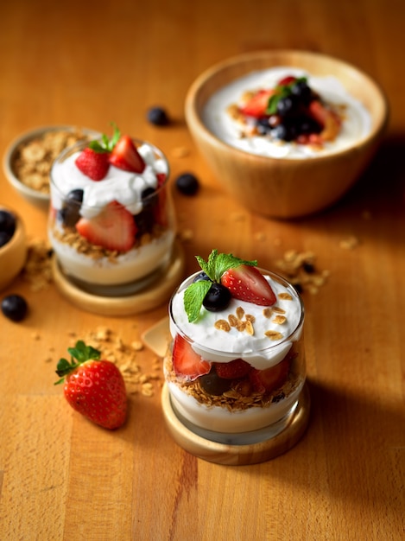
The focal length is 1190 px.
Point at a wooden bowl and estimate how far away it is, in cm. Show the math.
Position in the image: (285, 173)
Endpoints: (192, 135), (376, 145)
Apparent size = √((376 - 192)² + (145 - 135)²) = 184 px
Physical size ≈ 13.1 cm
Depth = focal length × physical size / apparent size = 1190 × 13.1 / 184 = 84.7 cm
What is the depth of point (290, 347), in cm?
66.3
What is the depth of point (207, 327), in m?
0.655
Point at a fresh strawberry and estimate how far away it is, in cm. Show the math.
Position in the image: (93, 386)
Endpoints: (68, 348), (120, 425)
Apparent size = √((120 - 68)² + (425 - 348)²) = 93 px
Physical size ≈ 5.5 cm
Depth = focal length × physical size / apparent size = 1190 × 5.5 / 93 = 70.4 cm
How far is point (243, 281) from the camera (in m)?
0.666
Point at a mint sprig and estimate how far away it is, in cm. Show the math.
Position in the image: (213, 275)
Endpoints: (185, 309), (230, 253)
Apparent size = √((230 - 185)² + (309 - 253)²) = 72 px
Physical size ≈ 4.1 cm
Depth = focal length × physical size / apparent size = 1190 × 4.1 / 72 = 67.8 cm
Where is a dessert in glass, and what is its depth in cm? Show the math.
Position in the image: (235, 352)
Endpoints: (231, 255), (237, 443)
Apparent size = √((237 - 231)² + (443 - 255)²) = 188 px
Physical size ≈ 10.6 cm
Depth = focal length × physical size / apparent size = 1190 × 10.6 / 188 = 67.1 cm
